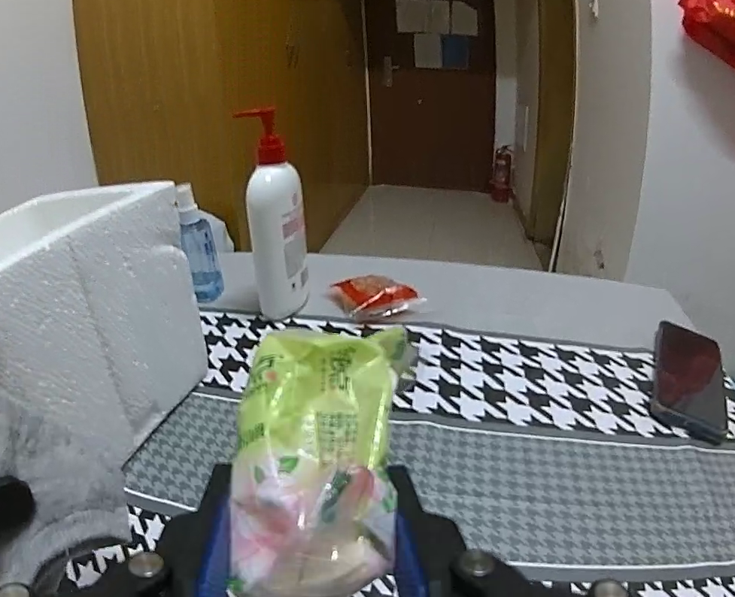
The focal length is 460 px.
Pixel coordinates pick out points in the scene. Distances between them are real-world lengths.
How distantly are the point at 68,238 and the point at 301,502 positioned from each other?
20.4 centimetres

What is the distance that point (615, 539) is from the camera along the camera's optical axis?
0.218 meters

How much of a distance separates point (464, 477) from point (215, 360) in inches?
9.07

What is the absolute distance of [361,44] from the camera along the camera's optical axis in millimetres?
3334

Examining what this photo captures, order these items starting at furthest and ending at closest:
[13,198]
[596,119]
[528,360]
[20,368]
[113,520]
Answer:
[596,119] > [13,198] > [528,360] > [20,368] > [113,520]

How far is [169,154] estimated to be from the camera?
1.449 m

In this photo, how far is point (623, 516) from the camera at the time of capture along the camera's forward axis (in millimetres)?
232

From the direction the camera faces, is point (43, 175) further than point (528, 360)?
Yes

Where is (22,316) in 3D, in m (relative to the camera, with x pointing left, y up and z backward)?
(0.169, -0.004, -0.182)

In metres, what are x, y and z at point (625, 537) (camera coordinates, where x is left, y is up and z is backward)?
(-0.161, -0.135, -0.218)

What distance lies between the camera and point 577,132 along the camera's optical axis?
175.3cm

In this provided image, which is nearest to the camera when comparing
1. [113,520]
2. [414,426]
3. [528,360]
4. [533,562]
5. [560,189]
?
[113,520]

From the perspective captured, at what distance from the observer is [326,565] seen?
0.278 ft

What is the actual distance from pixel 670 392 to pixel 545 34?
8.533 ft

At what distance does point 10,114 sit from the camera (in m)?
1.051

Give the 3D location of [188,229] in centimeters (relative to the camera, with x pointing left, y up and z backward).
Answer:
(18.3, 7.5, -44.9)

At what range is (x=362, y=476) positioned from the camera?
3.73 inches

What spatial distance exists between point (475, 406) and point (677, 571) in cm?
19.2

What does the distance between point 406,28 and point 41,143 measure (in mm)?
3010

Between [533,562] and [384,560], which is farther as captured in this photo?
[533,562]

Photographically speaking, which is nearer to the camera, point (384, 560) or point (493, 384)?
point (384, 560)

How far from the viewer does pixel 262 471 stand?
0.305ft

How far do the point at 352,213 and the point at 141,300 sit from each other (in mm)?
3036
